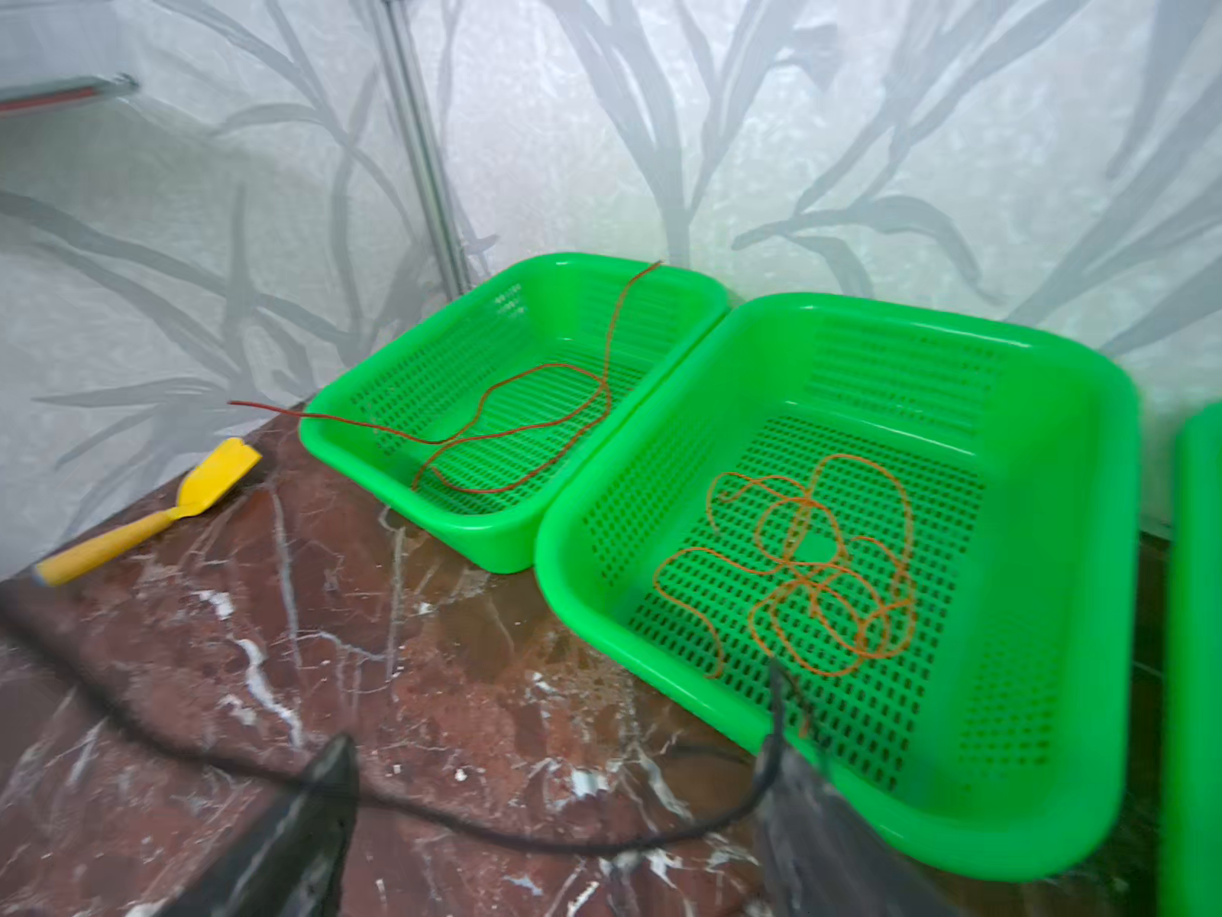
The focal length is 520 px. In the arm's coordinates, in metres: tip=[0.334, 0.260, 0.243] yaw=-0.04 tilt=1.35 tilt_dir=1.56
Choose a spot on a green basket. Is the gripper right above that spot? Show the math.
Green basket: pixel (977, 730)
Spot straight below the gripper: below the picture
Gap right in the picture ~ 0.197 m
Gap up in the picture ~ 0.079 m
Picture right, in the arm's axes = (cos(yaw), sin(yaw)) = (cos(-0.04), sin(-0.04)) = (0.999, -0.040)
Picture up, in the arm's axes = (-sin(yaw), cos(yaw)) = (0.040, 0.999)
Move = gap right * picture right + gap up * picture up = 0.197 * (0.999, -0.040) + 0.079 * (0.040, 0.999) = (0.200, 0.071) m
Goal = tip + move = (0.334, 0.260) + (0.200, 0.071) = (0.534, 0.331) m
Distance to move = sqrt(0.200**2 + 0.071**2) = 0.212 m
Lined up (within 0.02 m)? 0.212 >= 0.02, so no
